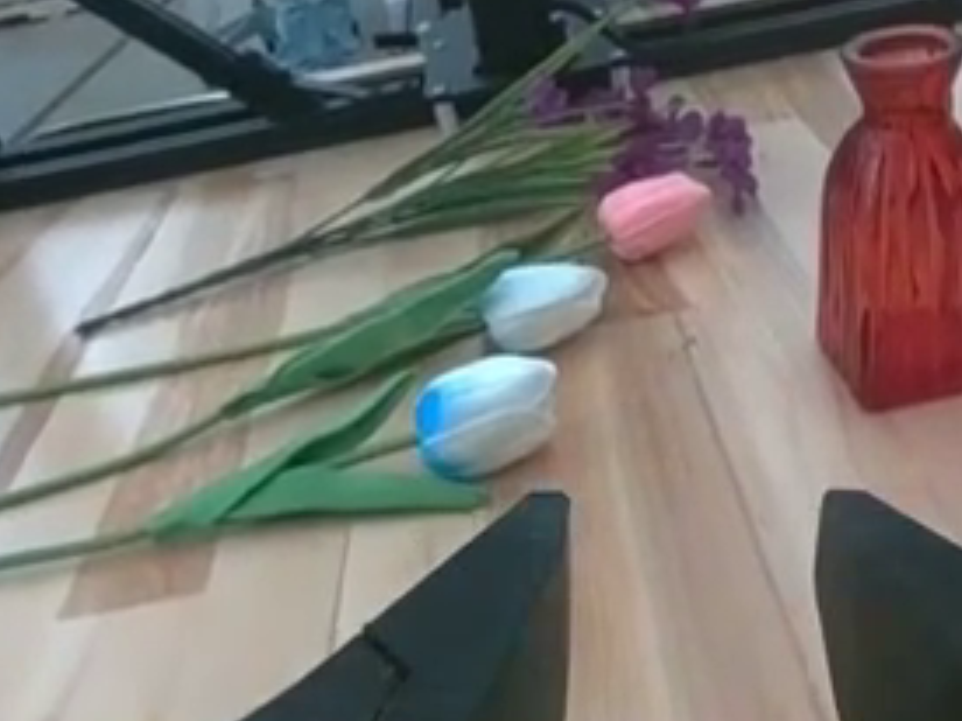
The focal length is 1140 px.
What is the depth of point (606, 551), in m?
0.328
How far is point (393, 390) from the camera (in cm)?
39.9
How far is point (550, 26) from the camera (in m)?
0.671
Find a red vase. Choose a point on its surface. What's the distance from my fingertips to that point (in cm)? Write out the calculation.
Where the fingertips would meet: pixel (696, 531), depth ≈ 10.9 cm
Red vase: pixel (914, 302), depth ≈ 35.3 cm
Ahead = object depth - fingertip depth = 35.3 - 10.9 = 24.4 cm
Right of the fingertips ≈ 9.2 cm
Down from the fingertips ≈ -2.9 cm
Straight-line distance = √(ahead² + right² + down²) = √(24.4² + 9.2² + (-2.9)²) = 26.2 cm
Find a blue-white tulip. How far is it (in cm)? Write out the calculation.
Position in the image: (487, 404)
Edge pixels: (414, 416), (554, 416)
Apparent span = 554 - 414 = 140 px
Real span ≈ 4.4 cm
Depth = focal length × real span / apparent span = 1140 × 4.4 / 140 = 35.8 cm
